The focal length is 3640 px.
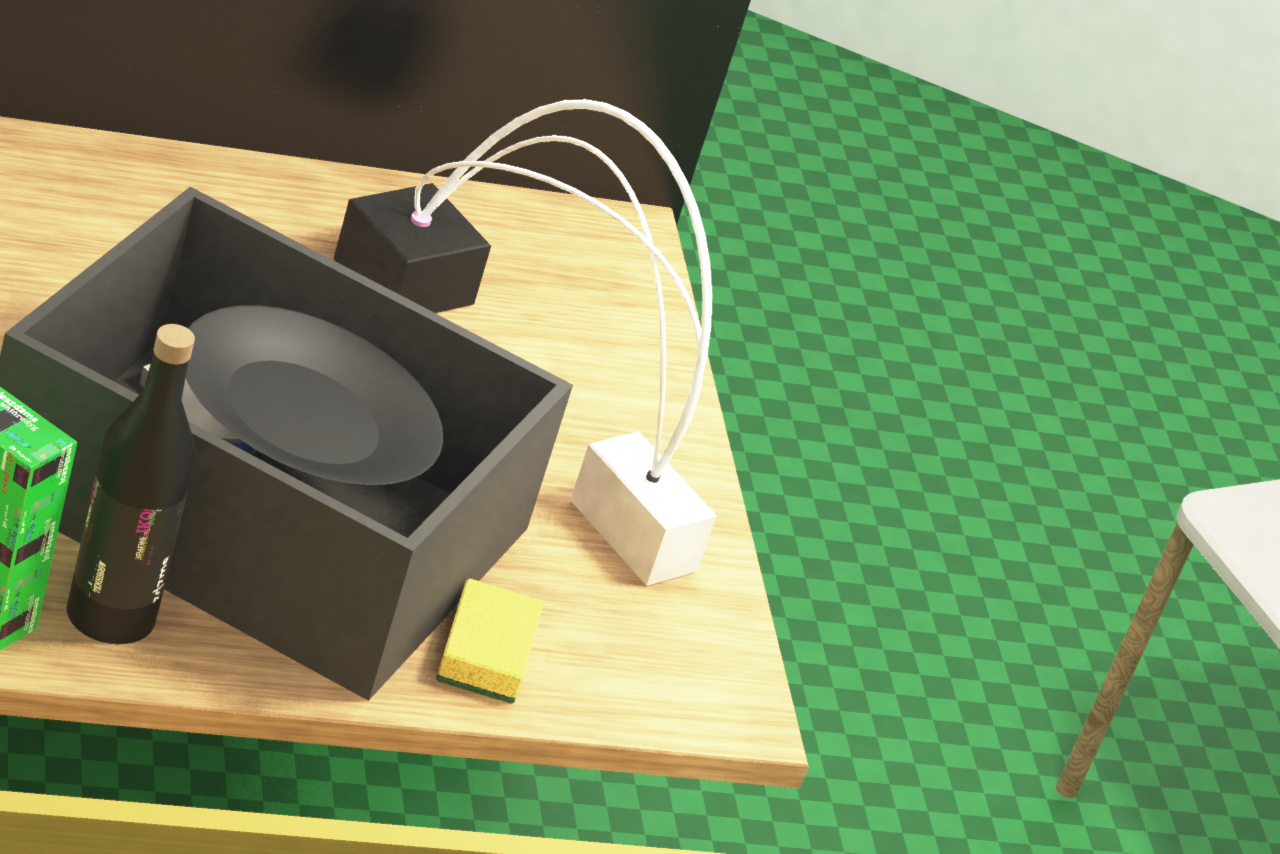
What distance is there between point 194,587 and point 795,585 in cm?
161.1

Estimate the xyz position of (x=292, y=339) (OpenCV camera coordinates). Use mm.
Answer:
(-307, -77, 3218)

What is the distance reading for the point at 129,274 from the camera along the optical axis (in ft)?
10.57

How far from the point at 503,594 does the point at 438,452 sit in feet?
0.45

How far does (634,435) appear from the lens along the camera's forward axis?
3.34m

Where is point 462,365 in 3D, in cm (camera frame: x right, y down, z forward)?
(-15.8, -5.5, 323.5)

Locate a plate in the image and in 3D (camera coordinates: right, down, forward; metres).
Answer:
(313, 395), at (-0.285, -0.027, 3.178)

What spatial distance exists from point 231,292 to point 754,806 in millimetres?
1215

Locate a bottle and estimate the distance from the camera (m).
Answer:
(136, 503), 2.952 m

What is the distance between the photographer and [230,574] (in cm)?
307.3

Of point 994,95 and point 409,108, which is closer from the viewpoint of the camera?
point 409,108

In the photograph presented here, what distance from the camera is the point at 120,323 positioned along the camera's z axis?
3258 millimetres

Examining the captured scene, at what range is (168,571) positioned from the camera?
310.3 centimetres

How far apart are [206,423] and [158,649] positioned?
0.22m

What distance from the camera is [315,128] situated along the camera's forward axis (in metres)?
3.65

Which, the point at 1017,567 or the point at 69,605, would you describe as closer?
the point at 69,605

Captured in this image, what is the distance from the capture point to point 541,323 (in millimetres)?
3560

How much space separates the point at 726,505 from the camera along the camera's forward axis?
341.1 centimetres
